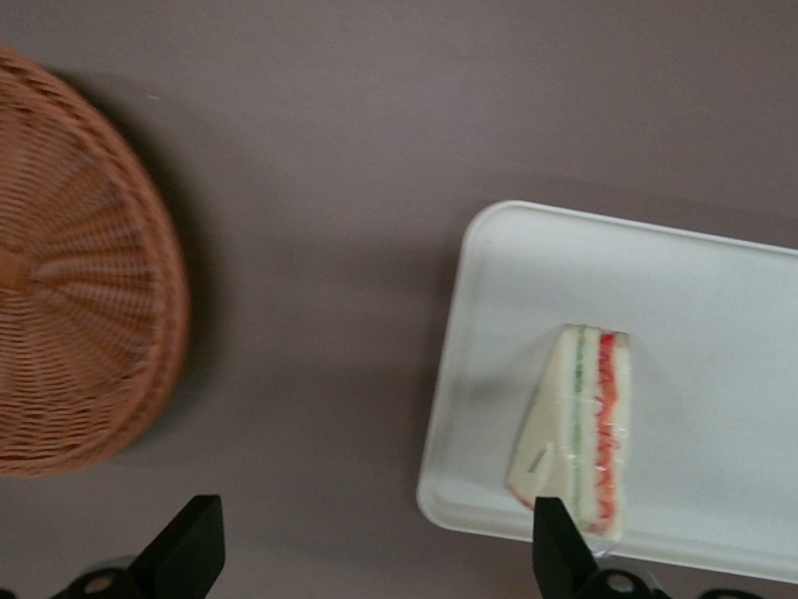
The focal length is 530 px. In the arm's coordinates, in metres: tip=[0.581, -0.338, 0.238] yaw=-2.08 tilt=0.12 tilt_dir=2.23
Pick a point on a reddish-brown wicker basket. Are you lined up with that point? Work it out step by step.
Reddish-brown wicker basket: at (64, 272)
Going straight down, the gripper lands at: (417, 317)
Gap right in the image ≈ -0.252 m
Gap up in the image ≈ 0.038 m
Image right, in the arm's axes = (cos(yaw), sin(yaw)) = (cos(-2.08), sin(-2.08)) = (-0.487, -0.873)
Image up, in the arm's axes = (-sin(yaw), cos(yaw)) = (0.873, -0.487)
Move = gap right × image right + gap up × image up = -0.252 × (-0.487, -0.873) + 0.038 × (0.873, -0.487) = (0.156, 0.201) m
Goal = tip + move = (0.581, -0.338) + (0.156, 0.201) = (0.737, -0.137) m
Length of the move = √(0.156² + 0.201²) = 0.254 m
Lined up (within 0.02 m)? 0.254 ≥ 0.02, so no
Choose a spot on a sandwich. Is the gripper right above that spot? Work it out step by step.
Sandwich: at (582, 429)
Going straight down, the gripper lands at: (417, 317)
Gap right in the image ≈ 0.109 m
Gap up in the image ≈ -0.060 m
Image right, in the arm's axes = (cos(yaw), sin(yaw)) = (cos(-2.08), sin(-2.08)) = (-0.487, -0.873)
Image up, in the arm's axes = (-sin(yaw), cos(yaw)) = (0.873, -0.487)
Move = gap right × image right + gap up × image up = 0.109 × (-0.487, -0.873) + (-0.060) × (0.873, -0.487) = (-0.105, -0.066) m
Goal = tip + move = (0.581, -0.338) + (-0.105, -0.066) = (0.476, -0.404) m
Length of the move = √((-0.105)² + (-0.066)²) = 0.124 m
Lined up (within 0.02 m)? 0.124 ≥ 0.02, so no
